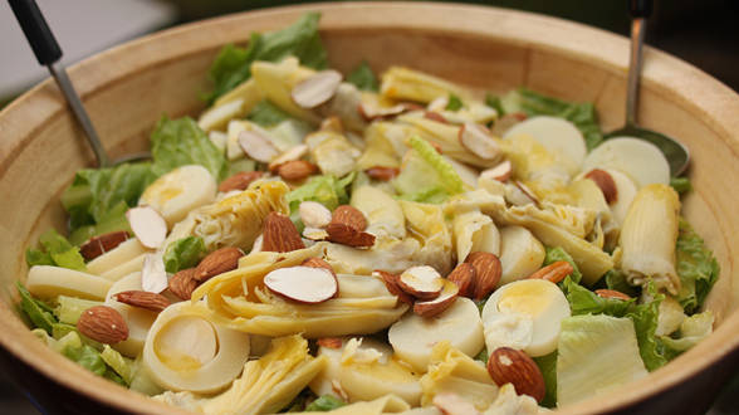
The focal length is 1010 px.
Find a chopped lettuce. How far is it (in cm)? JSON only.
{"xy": [268, 50], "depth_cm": 44.7}
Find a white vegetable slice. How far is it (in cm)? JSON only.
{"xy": [194, 350], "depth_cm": 30.6}
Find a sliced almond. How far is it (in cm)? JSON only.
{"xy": [302, 283], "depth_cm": 30.6}
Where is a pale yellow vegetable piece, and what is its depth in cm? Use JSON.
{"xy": [365, 372], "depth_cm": 29.5}
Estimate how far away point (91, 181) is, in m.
0.381
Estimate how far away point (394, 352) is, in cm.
31.1
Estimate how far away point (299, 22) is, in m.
0.450
